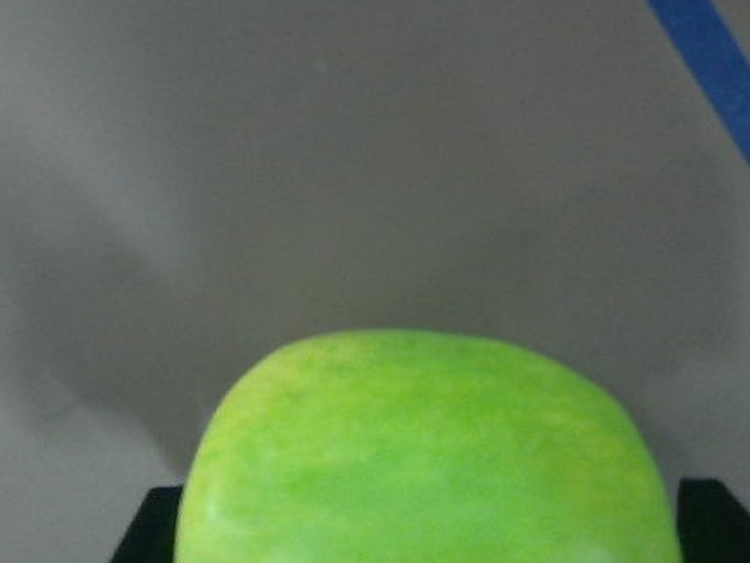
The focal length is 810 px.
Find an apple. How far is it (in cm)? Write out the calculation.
Position in the image: (391, 477)
Opposite edges: (190, 477), (659, 477)
Size in pixels = 659 - 190 = 469 px
Actual size ≈ 8.4 cm
Distance = focal length · actual size / size in pixels = 810 · 8.4 / 469 = 14.5 cm
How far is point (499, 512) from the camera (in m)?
0.130
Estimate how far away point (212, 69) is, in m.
0.157
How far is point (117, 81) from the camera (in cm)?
15.7
